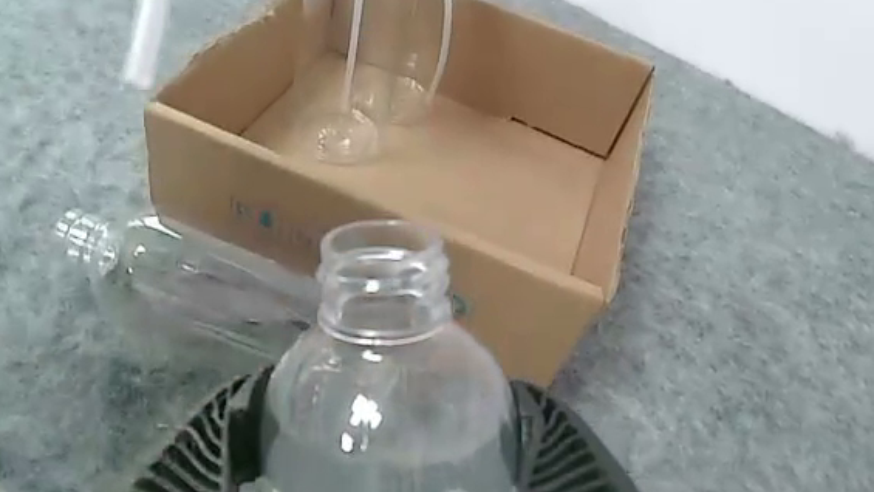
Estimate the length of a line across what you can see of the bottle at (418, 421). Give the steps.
Physical size ~ 4.3 cm
Edge pixels: (263, 421), (514, 421)
Size in pixels = 514 - 263 = 251 px
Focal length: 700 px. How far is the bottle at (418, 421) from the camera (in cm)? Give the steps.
Distance from the camera = focal length * physical size / size in pixels = 700 * 4.3 / 251 = 12.0 cm
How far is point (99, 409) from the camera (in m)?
0.213
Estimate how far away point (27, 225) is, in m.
0.252
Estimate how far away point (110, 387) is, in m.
0.218
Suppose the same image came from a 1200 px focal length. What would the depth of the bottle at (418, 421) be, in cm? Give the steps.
Distance from the camera = focal length * physical size / size in pixels = 1200 * 4.3 / 251 = 20.6 cm
